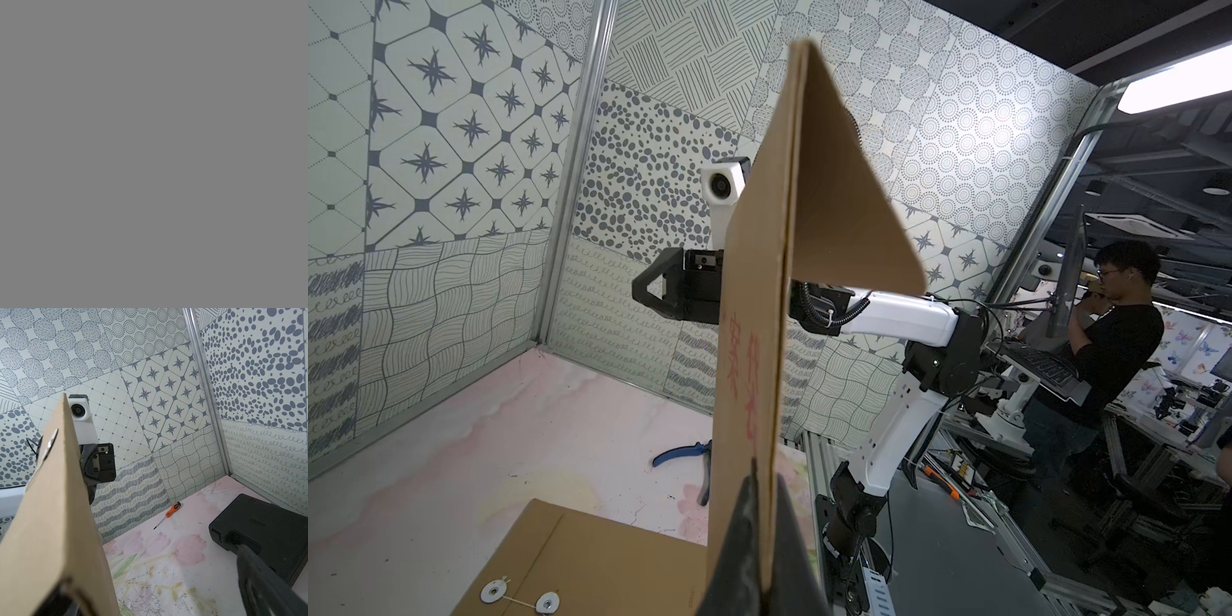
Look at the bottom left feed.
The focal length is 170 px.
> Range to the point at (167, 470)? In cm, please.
81.1
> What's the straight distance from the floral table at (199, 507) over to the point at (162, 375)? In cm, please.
53.4
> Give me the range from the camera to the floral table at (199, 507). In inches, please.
29.1
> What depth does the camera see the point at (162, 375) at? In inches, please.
27.1
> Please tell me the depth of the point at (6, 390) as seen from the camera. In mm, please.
591
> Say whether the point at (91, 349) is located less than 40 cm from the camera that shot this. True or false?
false
